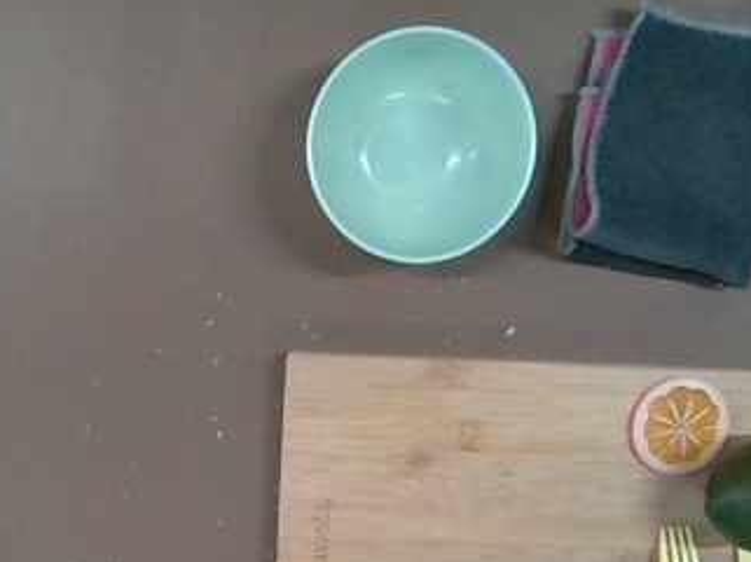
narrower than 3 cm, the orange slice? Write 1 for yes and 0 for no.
0
